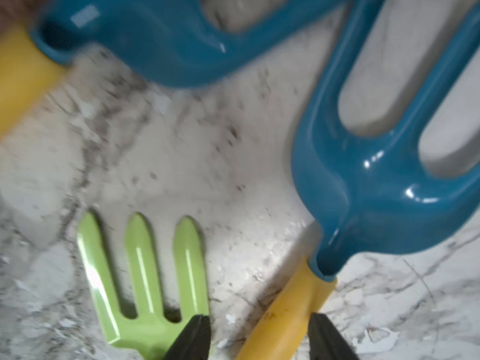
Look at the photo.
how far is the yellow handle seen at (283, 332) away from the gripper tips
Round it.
It's 0.02 metres.
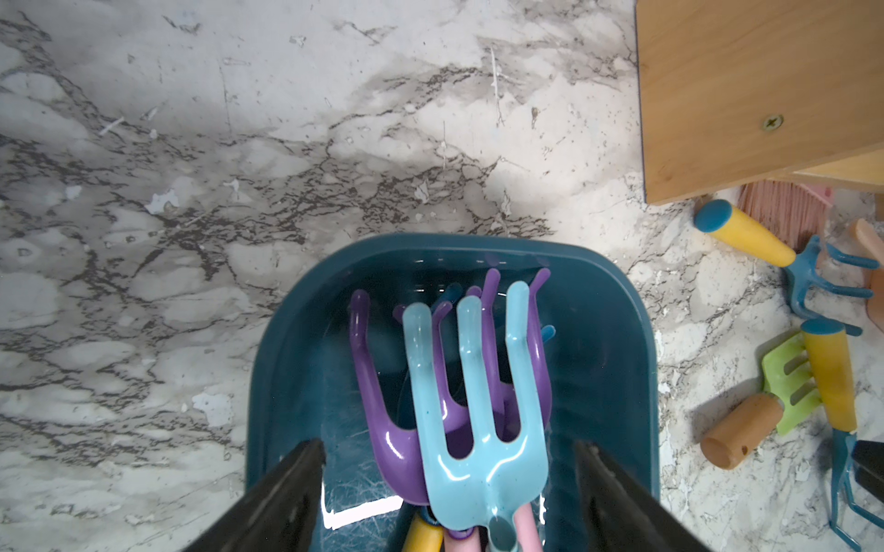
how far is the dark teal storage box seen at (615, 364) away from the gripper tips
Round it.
It's 0.11 metres.
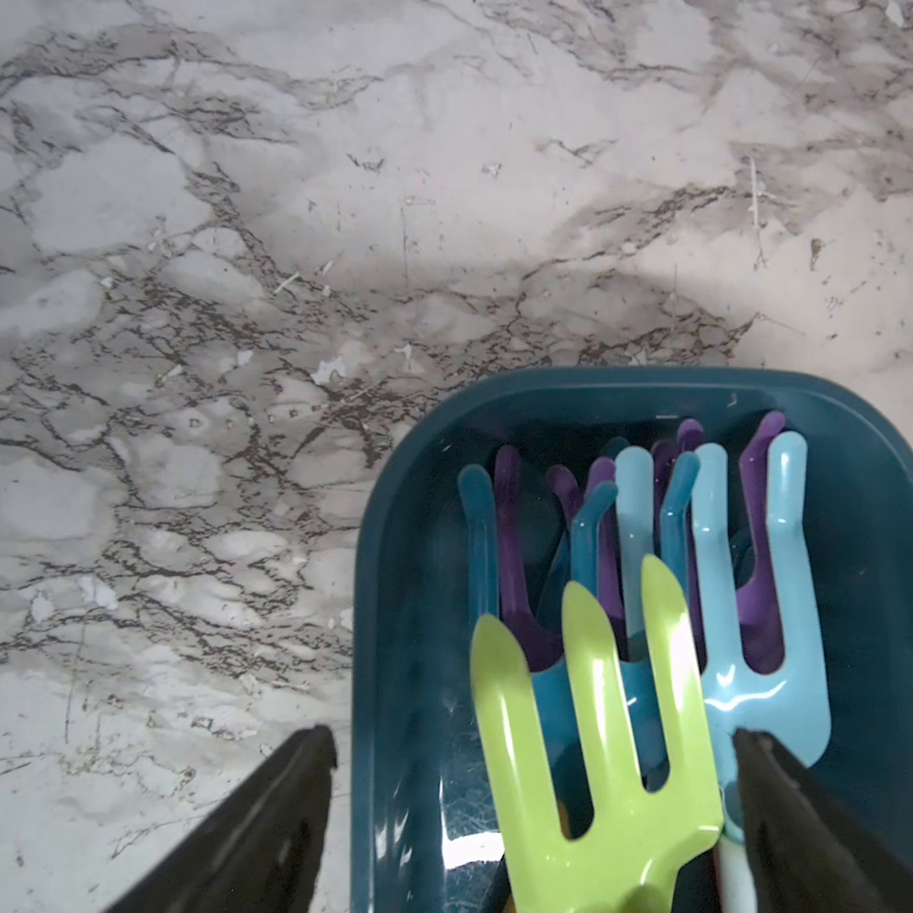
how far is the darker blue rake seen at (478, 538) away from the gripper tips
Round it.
It's 0.07 metres.
